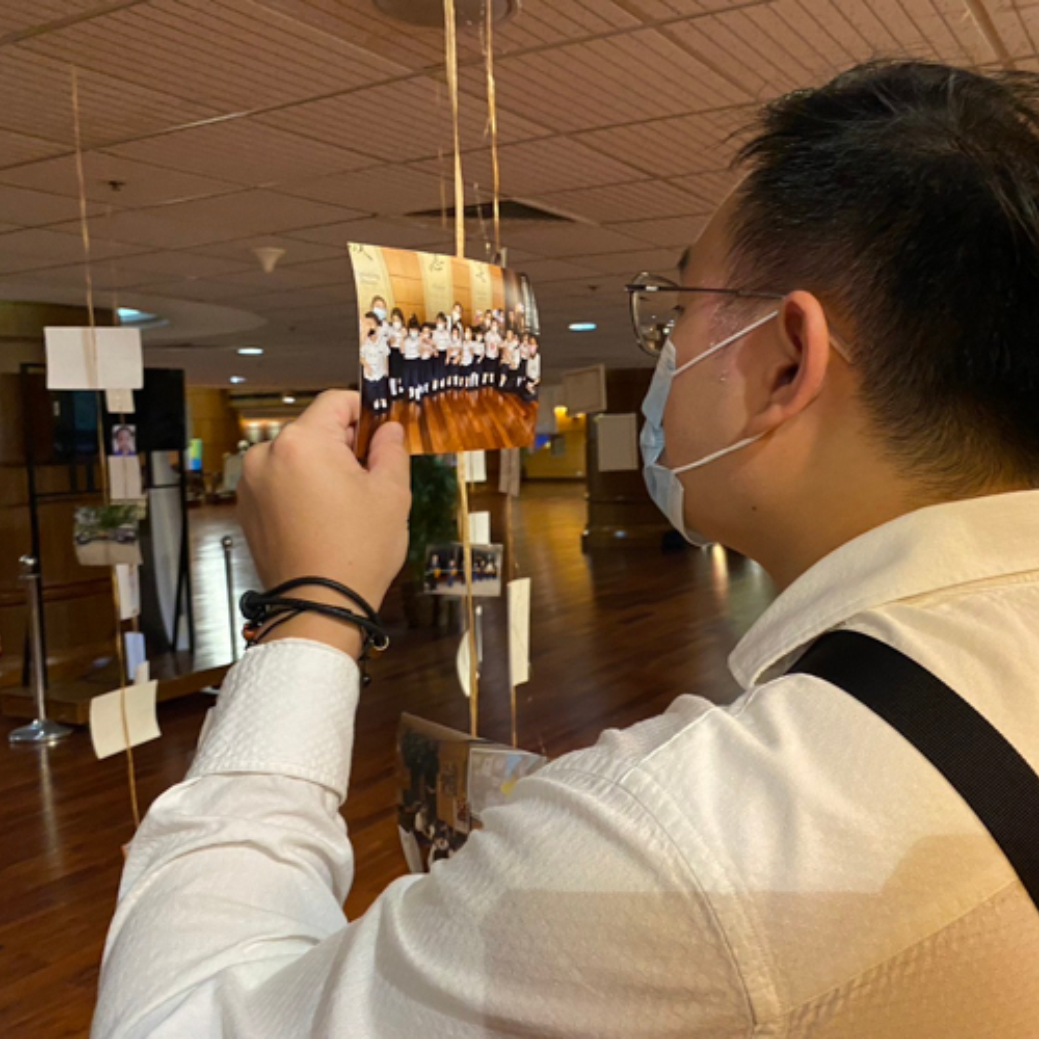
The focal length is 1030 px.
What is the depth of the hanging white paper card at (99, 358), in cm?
324.4
